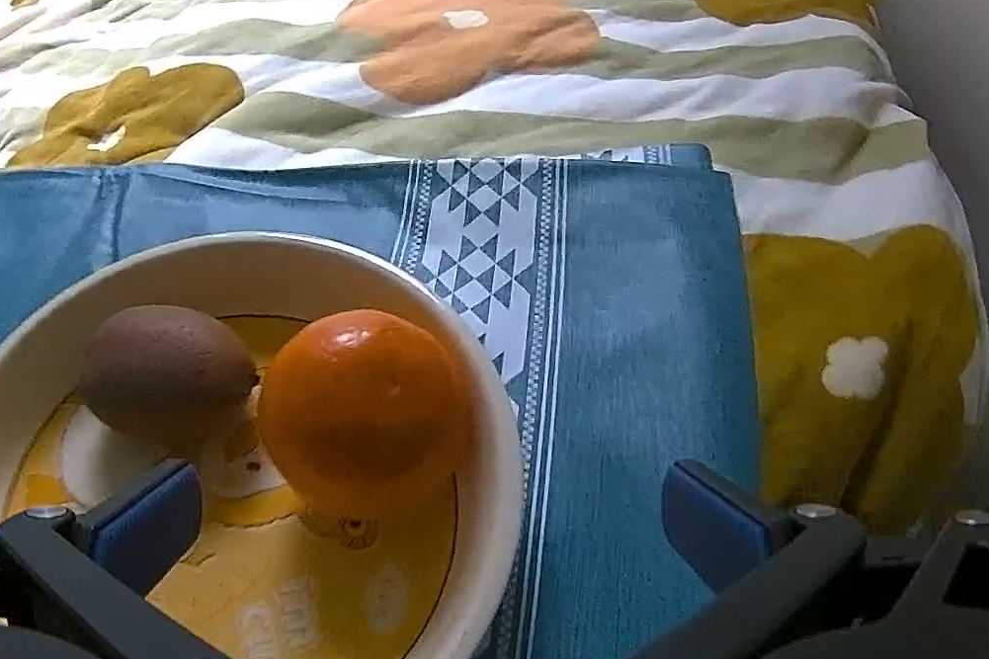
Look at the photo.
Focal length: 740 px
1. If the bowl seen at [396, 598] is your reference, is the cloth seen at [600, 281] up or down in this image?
up
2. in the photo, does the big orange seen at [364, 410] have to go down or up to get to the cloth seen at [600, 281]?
up
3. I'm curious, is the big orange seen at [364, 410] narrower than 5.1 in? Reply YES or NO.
YES
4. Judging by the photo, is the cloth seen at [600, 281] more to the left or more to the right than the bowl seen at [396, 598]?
right
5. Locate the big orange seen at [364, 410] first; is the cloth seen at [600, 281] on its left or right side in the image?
right
